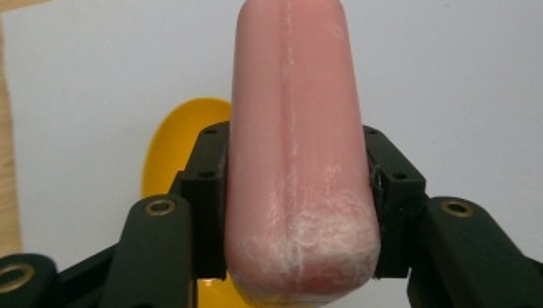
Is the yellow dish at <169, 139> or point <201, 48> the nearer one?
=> the yellow dish at <169, 139>
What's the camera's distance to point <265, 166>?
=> roughly 8.1 centimeters
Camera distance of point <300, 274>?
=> roughly 7.1 centimeters
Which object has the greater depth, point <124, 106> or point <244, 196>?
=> point <124, 106>
